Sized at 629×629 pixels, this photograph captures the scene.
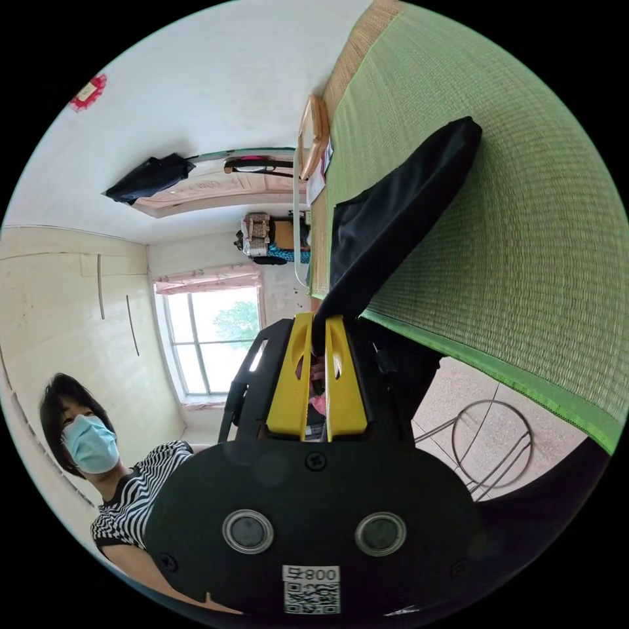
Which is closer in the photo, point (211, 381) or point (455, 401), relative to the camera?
point (455, 401)

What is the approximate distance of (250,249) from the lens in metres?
2.363

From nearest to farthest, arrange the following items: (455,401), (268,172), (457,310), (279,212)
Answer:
(457,310)
(455,401)
(268,172)
(279,212)

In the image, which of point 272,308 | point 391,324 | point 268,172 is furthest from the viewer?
point 272,308

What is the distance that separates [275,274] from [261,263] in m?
0.354

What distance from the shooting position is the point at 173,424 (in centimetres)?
326.4

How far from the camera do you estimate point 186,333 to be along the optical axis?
3483 millimetres

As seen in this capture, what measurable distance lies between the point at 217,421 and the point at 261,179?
4.902 metres

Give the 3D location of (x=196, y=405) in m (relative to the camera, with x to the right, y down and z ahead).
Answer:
(-2.966, 2.056, 3.656)

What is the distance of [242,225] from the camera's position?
87.50 inches

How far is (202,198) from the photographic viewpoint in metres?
1.684

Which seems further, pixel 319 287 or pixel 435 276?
pixel 319 287

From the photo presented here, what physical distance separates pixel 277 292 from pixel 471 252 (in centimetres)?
336.3

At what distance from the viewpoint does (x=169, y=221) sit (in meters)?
1.927

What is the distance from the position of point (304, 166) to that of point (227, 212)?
189.2 centimetres

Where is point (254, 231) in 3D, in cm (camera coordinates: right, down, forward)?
(-87.6, -121.8, 227.0)

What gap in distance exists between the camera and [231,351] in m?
3.764

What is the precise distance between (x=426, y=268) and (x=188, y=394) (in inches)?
215.40

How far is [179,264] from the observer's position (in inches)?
112.63

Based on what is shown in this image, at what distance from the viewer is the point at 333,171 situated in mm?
600

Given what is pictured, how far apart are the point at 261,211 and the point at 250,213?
0.166 metres

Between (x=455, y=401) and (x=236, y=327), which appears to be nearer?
(x=455, y=401)

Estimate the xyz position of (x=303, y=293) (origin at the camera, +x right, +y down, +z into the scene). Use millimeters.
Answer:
(-277, -511, 3405)
